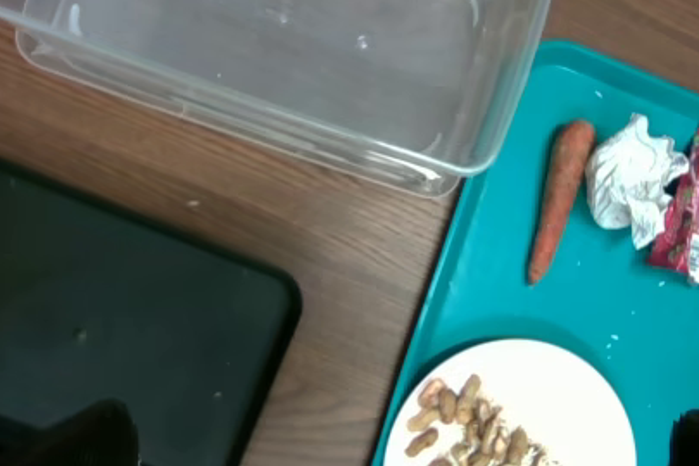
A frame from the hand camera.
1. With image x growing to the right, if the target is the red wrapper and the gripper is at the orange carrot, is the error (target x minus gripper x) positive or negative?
positive
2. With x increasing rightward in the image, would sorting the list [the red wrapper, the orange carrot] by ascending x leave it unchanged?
no
